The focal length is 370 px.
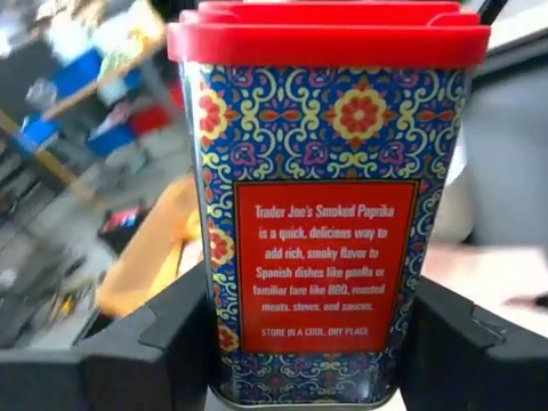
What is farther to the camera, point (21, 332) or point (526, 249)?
point (21, 332)

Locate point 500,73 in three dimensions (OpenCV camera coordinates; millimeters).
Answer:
(324, -189, 535)

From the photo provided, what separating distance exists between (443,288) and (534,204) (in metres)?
0.332

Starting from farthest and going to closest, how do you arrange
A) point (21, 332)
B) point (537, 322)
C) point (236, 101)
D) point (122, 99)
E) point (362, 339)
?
point (122, 99), point (21, 332), point (537, 322), point (362, 339), point (236, 101)

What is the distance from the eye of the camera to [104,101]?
3.850 m

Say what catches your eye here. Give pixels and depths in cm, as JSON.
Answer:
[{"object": "tin", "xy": [319, 206], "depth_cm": 6.1}]

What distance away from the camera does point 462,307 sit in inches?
2.93

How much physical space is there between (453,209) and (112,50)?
3176mm

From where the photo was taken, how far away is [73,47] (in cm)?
310.6

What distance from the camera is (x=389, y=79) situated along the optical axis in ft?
0.172

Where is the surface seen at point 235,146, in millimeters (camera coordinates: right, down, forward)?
(-6, -9, 57)

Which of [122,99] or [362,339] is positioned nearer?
[362,339]

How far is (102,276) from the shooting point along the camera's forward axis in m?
2.689

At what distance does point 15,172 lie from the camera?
4098 mm

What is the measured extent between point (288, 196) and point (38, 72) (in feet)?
13.310

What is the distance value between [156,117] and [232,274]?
345.3cm

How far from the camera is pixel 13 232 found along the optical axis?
11.580ft

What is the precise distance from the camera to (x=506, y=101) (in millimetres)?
482
